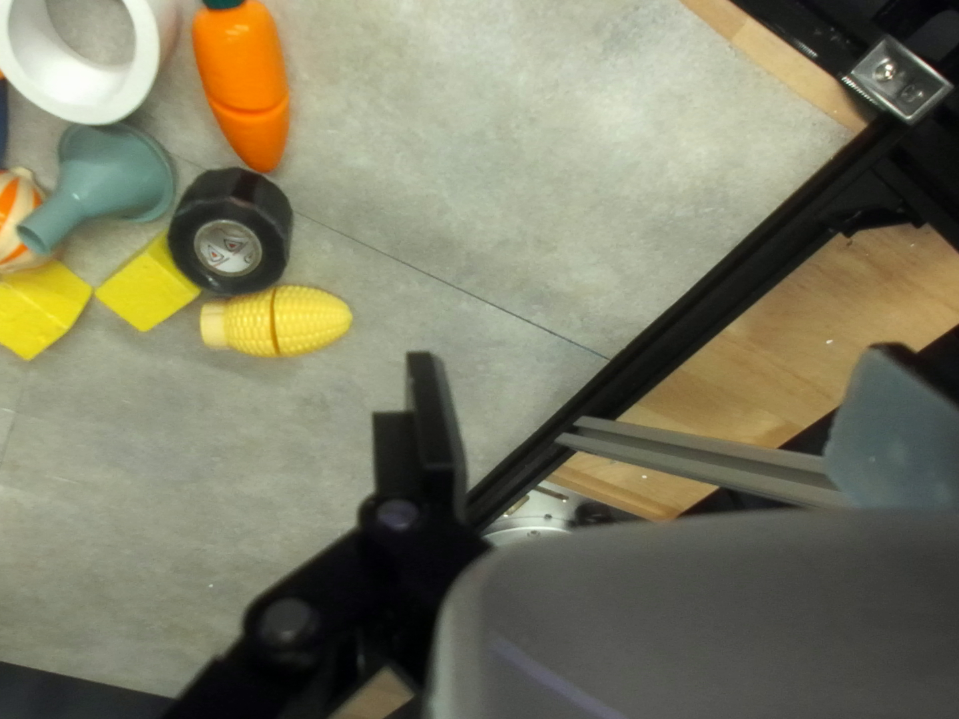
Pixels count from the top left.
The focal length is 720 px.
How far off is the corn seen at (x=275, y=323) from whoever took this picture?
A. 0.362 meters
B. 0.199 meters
A

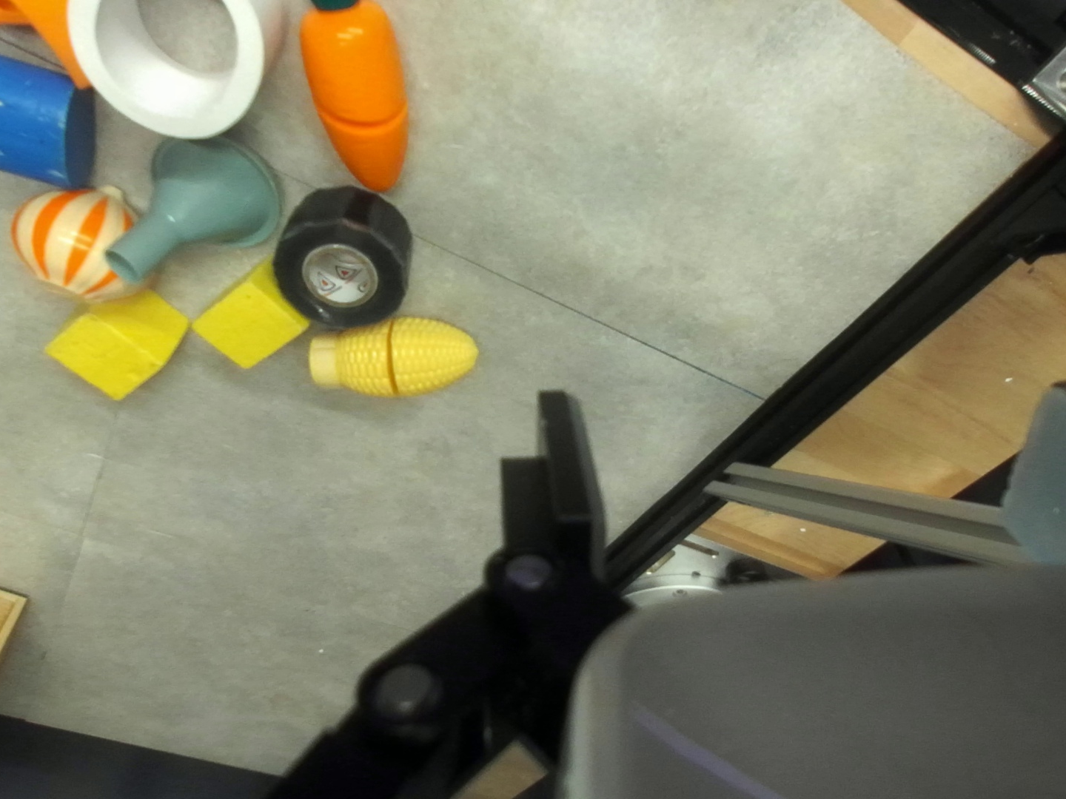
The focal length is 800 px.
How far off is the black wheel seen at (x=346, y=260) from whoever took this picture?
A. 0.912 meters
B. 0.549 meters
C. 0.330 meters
C

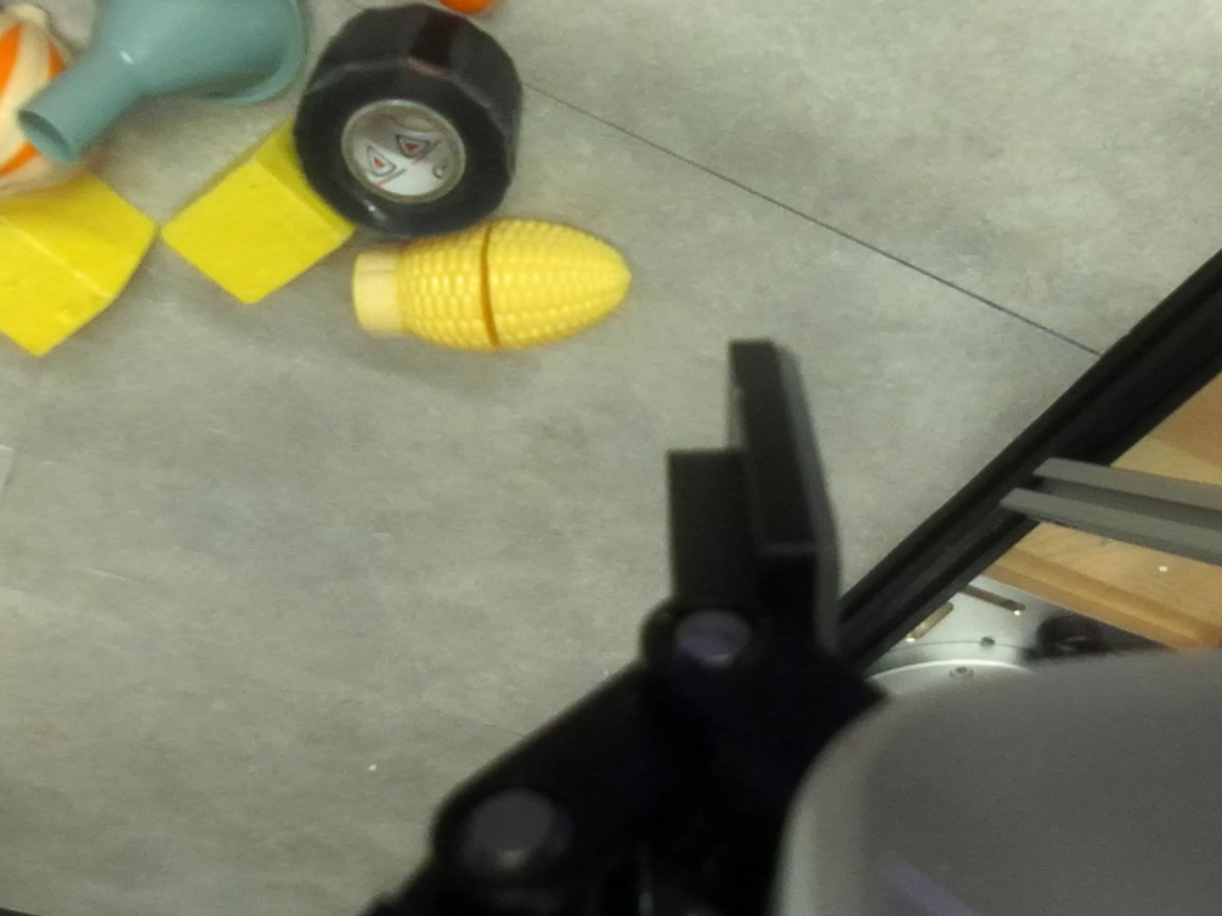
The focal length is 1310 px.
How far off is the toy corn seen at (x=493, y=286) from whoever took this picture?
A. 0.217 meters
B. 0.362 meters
B

